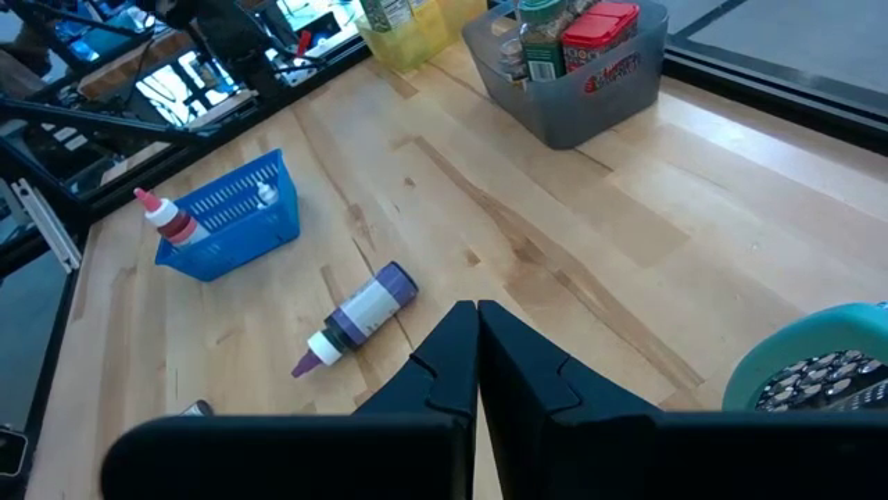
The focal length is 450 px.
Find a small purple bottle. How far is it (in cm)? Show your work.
Pixel: (386, 292)
Opposite edges: (294, 375), (407, 274)
Span in the image = √((407 − 294)² + (375 − 274)²) = 152 px
Real span ≈ 12.0 cm
Depth = focal length × real span / span in the image = 450 × 12.0 / 152 = 35.5 cm
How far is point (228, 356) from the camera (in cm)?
42.0
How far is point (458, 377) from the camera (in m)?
0.067
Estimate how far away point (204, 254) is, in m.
0.468
